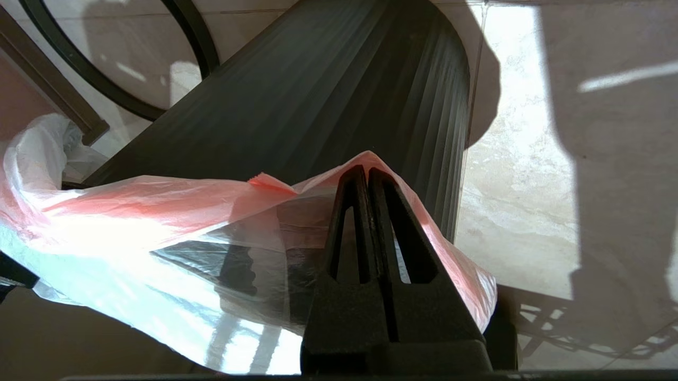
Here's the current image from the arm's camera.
Depth check: is the spot at x=495, y=91 in front of the spot at x=48, y=26 from the camera's point of view?
1: No 2: Yes
2: Yes
Depth check: is the spot at x=591, y=151 in front of the spot at x=510, y=222 from the camera's point of view?
1: Yes 2: No
1: Yes
Depth check: is the spot at x=544, y=295 in front of the spot at x=549, y=160 from the camera's point of view?
1: Yes 2: No
2: No
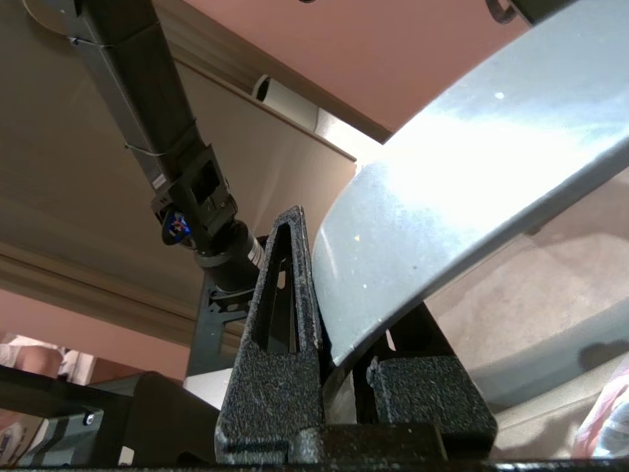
Depth check: is the spot at x=362, y=56 in front of the spot at x=165, y=197 from the camera's point of view?
1: Yes 2: No
2: No
Depth check: is the spot at x=8, y=47 in front of the spot at x=317, y=165 from the camera's point of view?
1: Yes 2: No
1: Yes
Depth check: is the spot at x=121, y=446 in front of the spot at x=67, y=231 from the camera's point of view?
1: Yes 2: No
1: Yes
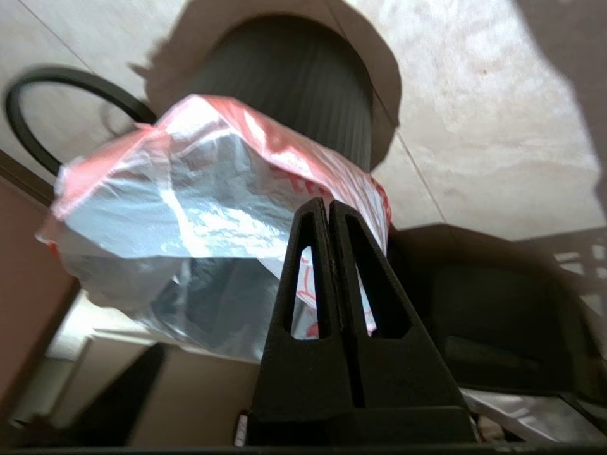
Depth check: is the spot at x=557, y=41 in front of the spot at x=508, y=291 from the camera's point of view?
1: No 2: Yes
2: Yes
Depth check: is the spot at x=79, y=383 in front of the spot at x=517, y=187 from the camera's point of view?
1: No 2: Yes
1: No
Depth check: is the spot at x=559, y=363 in front of the spot at x=463, y=46 from the camera's point of view?
1: Yes 2: No
2: No
